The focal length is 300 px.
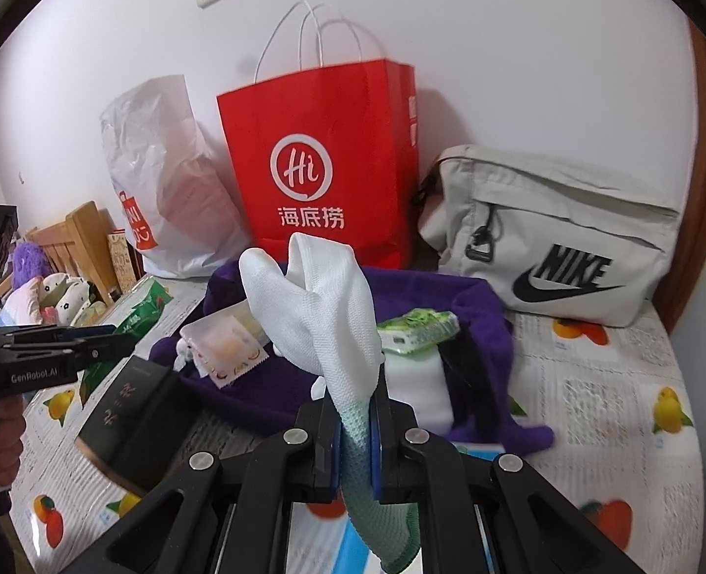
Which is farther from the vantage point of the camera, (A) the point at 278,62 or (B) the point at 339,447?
(A) the point at 278,62

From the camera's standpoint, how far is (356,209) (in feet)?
1.134

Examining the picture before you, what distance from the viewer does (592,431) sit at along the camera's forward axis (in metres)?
0.190

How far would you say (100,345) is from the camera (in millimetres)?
155

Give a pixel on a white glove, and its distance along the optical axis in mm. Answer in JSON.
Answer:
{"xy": [330, 309], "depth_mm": 100}

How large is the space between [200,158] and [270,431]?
412 mm

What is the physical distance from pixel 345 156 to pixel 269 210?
141 millimetres

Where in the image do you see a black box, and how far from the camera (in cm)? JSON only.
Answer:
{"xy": [139, 417], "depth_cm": 18.9}

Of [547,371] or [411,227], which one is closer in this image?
[547,371]

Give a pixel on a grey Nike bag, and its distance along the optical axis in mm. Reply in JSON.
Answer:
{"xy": [556, 241], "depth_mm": 264}

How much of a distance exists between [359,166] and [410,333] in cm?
19.0

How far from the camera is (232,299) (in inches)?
14.31

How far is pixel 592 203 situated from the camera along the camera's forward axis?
244 millimetres

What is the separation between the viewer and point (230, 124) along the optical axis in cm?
33.3

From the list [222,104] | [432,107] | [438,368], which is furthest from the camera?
[432,107]

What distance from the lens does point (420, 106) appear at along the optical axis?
360 mm

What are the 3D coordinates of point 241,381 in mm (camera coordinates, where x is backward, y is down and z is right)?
(-284, 95, -114)

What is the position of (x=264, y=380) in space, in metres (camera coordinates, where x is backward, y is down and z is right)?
(-0.284, 0.093, -0.089)

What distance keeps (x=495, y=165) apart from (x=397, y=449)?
0.984ft

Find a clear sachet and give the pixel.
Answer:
(226, 343)

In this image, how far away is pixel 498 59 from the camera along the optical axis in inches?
11.09
